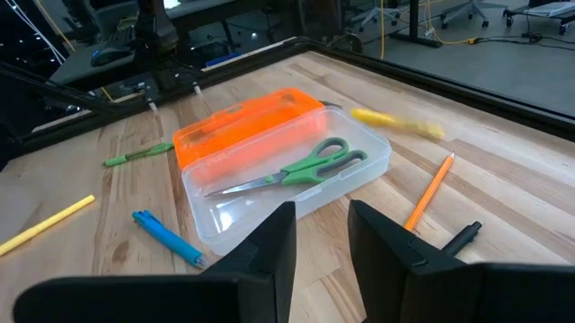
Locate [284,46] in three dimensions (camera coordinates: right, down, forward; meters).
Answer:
(-0.024, -0.316, 0.796)

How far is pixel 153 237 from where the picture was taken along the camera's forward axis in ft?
1.067

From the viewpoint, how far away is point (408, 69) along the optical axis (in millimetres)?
503

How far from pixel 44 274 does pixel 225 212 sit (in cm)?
20.6

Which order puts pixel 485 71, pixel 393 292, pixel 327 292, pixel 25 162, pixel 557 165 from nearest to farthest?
pixel 393 292 → pixel 327 292 → pixel 557 165 → pixel 25 162 → pixel 485 71

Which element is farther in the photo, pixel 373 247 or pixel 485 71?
pixel 485 71

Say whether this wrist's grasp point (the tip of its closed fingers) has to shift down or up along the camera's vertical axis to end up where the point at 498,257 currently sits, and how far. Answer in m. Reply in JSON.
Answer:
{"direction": "down", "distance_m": 0.056}

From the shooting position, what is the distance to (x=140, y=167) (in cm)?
46.3

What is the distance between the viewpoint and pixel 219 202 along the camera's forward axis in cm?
34.7

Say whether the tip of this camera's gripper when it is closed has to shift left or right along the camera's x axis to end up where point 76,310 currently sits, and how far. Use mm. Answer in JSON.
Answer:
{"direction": "left", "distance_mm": 38}

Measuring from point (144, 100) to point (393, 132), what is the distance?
0.563m

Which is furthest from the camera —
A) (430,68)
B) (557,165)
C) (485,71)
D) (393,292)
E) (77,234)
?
(430,68)

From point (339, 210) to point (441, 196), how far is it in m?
0.100

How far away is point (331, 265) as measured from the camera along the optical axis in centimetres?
24.9

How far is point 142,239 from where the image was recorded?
327mm

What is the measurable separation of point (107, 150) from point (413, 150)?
529 mm

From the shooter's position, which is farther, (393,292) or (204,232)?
(204,232)

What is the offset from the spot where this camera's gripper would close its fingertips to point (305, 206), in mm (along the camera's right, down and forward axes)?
(1, 27, 180)

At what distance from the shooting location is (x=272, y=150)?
15.50 inches

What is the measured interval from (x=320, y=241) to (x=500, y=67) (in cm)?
281.2

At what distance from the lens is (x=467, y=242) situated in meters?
0.233

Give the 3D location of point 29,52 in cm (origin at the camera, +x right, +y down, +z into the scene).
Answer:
(-261.6, -107.9, 285.3)

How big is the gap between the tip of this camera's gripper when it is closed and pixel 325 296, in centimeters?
14.8

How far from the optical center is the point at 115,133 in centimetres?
60.1

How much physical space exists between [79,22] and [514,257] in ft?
13.934

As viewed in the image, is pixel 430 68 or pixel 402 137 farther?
pixel 430 68

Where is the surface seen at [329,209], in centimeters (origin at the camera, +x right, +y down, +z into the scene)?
(3.8, 5.0, 30.2)
